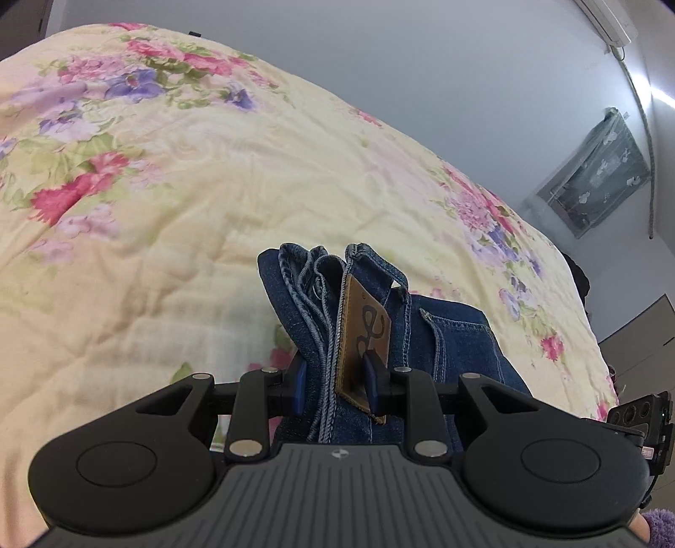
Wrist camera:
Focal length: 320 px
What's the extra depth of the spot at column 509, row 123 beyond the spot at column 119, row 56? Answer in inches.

51.0

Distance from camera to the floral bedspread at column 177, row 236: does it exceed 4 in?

yep

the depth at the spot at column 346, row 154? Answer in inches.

19.9

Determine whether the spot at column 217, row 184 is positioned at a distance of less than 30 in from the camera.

yep

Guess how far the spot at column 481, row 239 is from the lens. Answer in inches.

24.5

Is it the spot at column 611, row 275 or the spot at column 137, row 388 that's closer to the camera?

spot at column 137, row 388

